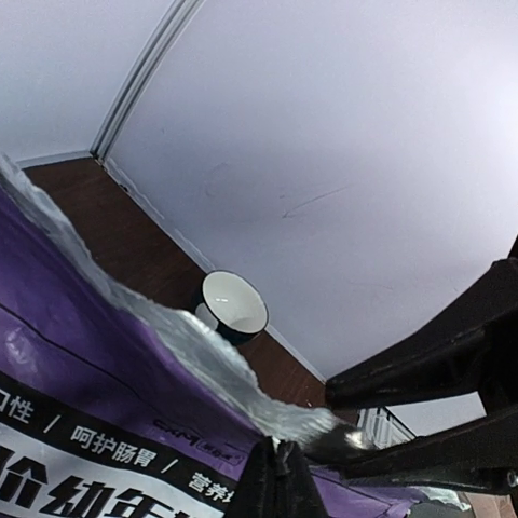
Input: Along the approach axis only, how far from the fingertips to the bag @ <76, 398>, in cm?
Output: 1.4 centimetres
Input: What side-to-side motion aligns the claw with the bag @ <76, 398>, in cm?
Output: Left by 6.6 centimetres
